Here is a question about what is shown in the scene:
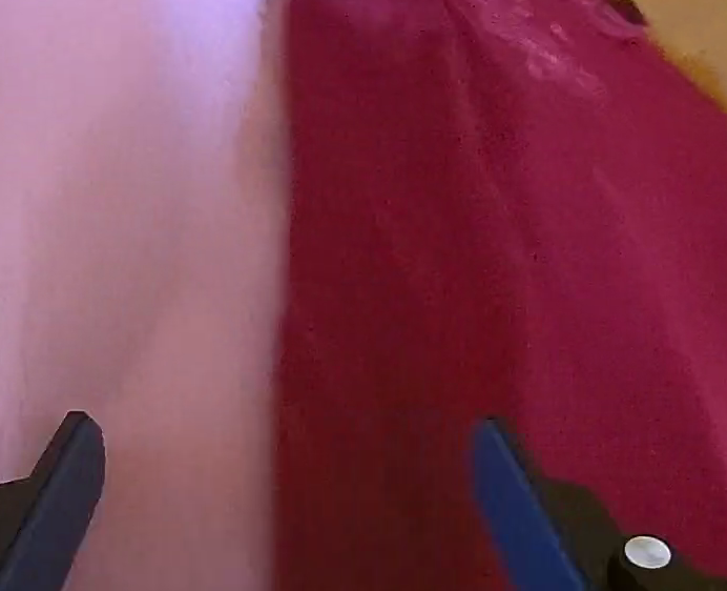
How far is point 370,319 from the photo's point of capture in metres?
0.180

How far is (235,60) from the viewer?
0.203 metres

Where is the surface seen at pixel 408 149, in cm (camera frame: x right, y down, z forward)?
(1.6, -5.0, 22.0)

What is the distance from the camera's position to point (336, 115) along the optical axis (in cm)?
21.6

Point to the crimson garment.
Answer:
(501, 243)

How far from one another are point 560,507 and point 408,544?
7.0 centimetres

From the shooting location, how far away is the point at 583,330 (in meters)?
0.226

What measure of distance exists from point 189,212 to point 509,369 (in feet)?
0.344

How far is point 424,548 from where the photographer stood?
0.501ft

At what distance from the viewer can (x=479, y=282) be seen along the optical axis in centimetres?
20.3

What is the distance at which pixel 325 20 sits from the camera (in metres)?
0.238

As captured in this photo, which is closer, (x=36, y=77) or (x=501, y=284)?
(x=36, y=77)

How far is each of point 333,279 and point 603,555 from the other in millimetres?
117

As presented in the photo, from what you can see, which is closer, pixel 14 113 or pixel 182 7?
pixel 14 113

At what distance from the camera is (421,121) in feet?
0.751

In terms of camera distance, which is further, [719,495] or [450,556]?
[719,495]

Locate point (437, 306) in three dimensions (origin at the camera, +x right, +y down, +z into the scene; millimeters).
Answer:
(22, 3, 192)

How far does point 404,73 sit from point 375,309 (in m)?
0.106
